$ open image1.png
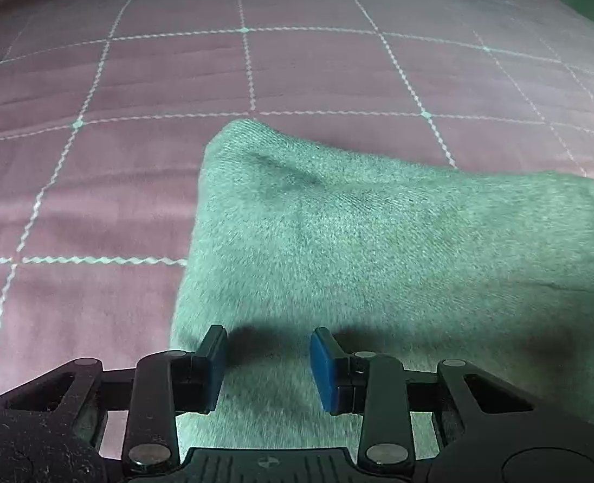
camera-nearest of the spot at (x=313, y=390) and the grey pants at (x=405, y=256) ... The spot at (x=313, y=390)
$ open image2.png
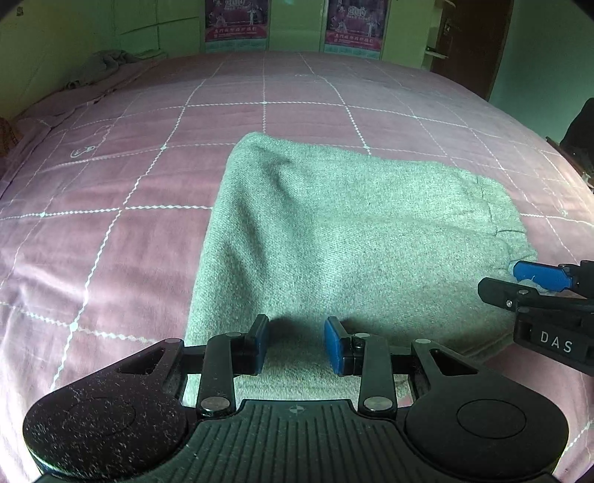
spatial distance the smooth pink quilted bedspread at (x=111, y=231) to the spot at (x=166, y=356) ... 23 cm
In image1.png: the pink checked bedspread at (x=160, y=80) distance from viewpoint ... 34 cm
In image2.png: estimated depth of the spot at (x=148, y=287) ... 20 cm
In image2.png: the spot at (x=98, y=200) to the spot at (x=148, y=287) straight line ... 17 cm
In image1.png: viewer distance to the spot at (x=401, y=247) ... 20 cm
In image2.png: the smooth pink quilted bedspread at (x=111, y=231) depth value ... 24 cm
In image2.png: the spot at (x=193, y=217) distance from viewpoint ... 26 cm
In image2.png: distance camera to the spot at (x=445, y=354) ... 8 cm
